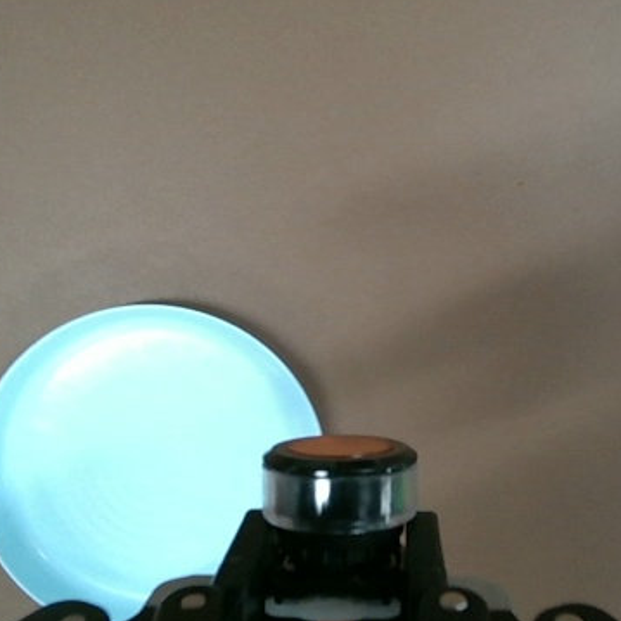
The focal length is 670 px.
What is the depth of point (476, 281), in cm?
38.4
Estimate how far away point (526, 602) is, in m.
0.409
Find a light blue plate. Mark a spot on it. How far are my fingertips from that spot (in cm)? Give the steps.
Where the fingertips would meet: pixel (338, 572), depth ≈ 16.4 cm
Light blue plate: pixel (123, 436), depth ≈ 36.2 cm
Forward = object depth - fingertip depth = 36.2 - 16.4 = 19.8 cm
Right of the fingertips ≈ -12.9 cm
Down from the fingertips ≈ 0.2 cm
Straight-line distance = √(forward² + right² + down²) = √(19.8² + (-12.9)² + 0.2²) = 23.6 cm
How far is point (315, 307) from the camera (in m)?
0.375
